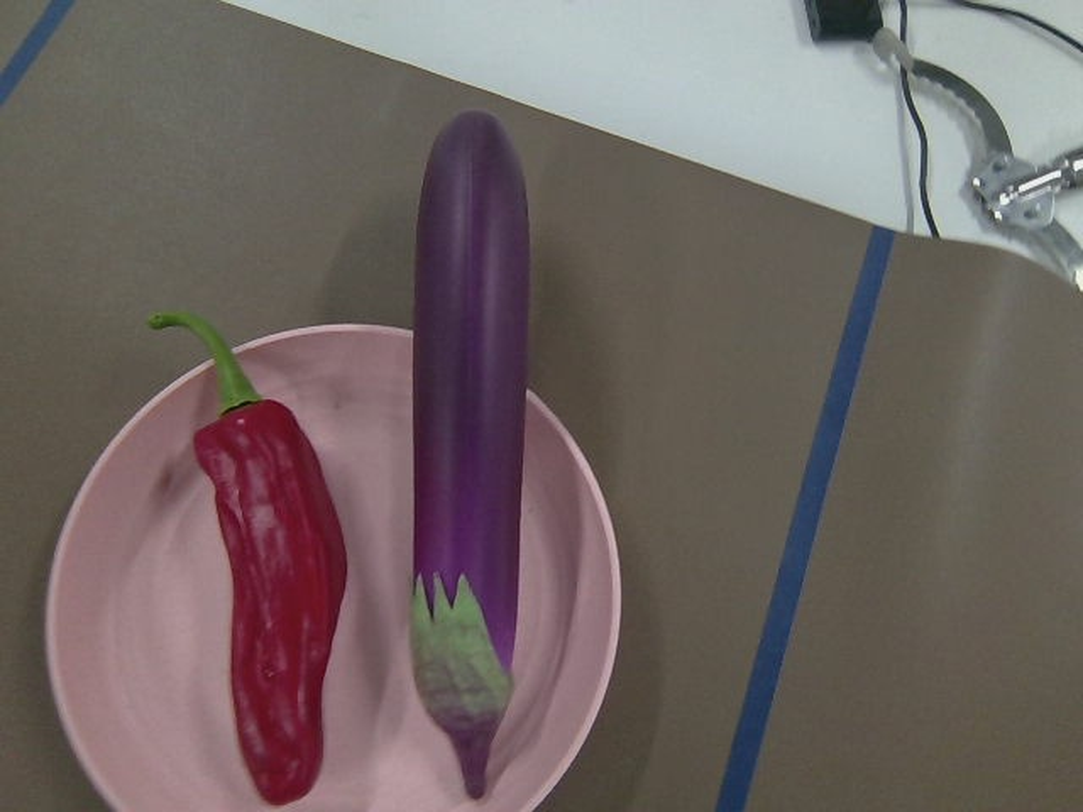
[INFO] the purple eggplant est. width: 0.036m
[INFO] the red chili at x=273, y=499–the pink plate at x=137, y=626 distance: 0.079m
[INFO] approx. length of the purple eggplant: 0.235m
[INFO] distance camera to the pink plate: 0.290m
